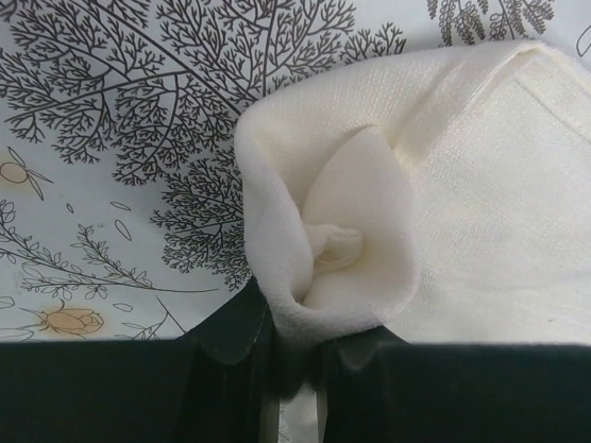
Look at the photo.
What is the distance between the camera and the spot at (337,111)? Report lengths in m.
Around 0.112 m.

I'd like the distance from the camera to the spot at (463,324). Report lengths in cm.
Close to 19.8 cm.

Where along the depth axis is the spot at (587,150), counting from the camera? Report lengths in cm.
I'd say 13.6 cm.

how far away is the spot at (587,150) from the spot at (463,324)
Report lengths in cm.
Best guess: 9.8 cm.

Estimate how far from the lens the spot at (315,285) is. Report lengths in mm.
Somewhere near 115 mm.

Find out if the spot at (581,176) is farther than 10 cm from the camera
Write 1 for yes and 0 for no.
1

